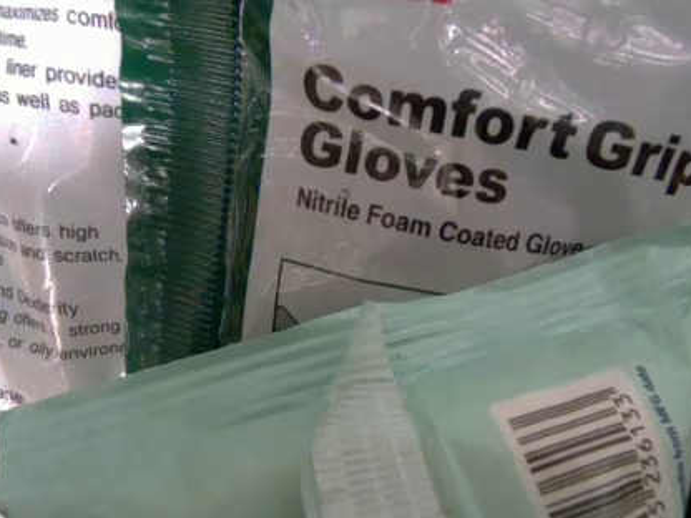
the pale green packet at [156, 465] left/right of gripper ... left
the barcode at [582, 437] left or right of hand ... right
